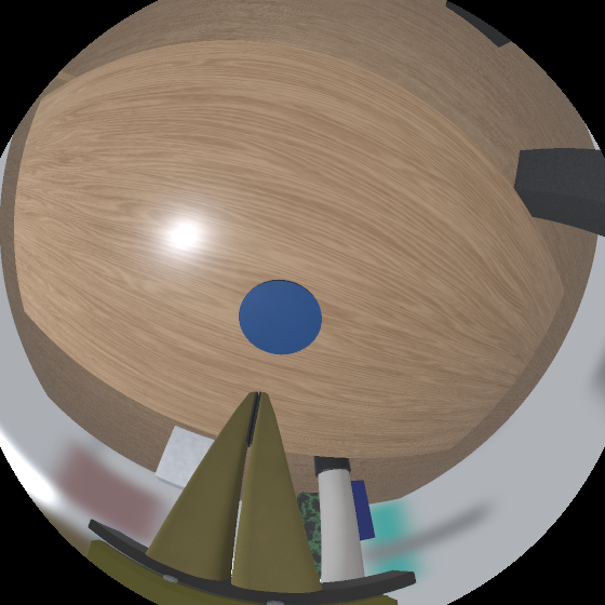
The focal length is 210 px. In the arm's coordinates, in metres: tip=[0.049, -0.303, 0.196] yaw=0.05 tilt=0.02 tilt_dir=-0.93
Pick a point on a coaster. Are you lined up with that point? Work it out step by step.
Coaster: at (280, 317)
Going straight down, the gripper lands at: (274, 313)
Error right in the picture ≈ 0.006 m
Error up in the picture ≈ -0.005 m
Picture right, in the arm's axes = (cos(yaw), sin(yaw)) = (cos(0.05), sin(0.05)) = (0.999, 0.050)
Picture up, in the arm's axes = (-sin(yaw), cos(yaw)) = (-0.050, 0.999)
Move = error right × picture right + error up × picture up = 0.006 × (0.999, 0.050) + (-0.005) × (-0.050, 0.999) = (0.006, -0.005) m
Goal = tip + move = (0.049, -0.303) + (0.006, -0.005) = (0.055, -0.308) m
Distance to move = √(0.006² + (-0.005)²) = 0.008 m
Lined up (within 0.02 m)? 0.008 < 0.02, so yes
